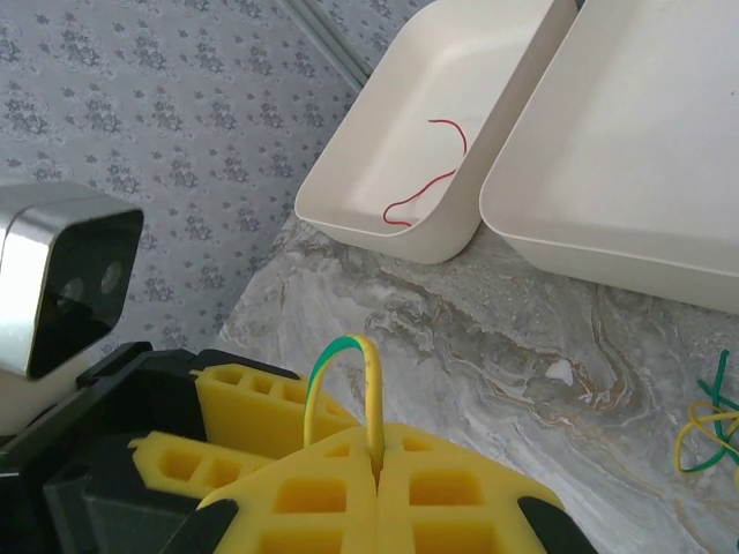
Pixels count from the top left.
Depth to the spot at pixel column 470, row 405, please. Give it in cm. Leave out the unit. 37.5
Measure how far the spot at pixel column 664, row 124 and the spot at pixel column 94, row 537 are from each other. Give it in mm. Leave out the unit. 463
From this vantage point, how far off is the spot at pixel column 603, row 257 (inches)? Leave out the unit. 11.5
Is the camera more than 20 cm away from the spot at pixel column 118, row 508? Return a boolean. false
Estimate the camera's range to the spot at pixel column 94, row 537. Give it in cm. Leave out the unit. 10.5
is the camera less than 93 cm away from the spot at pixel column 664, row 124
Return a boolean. true
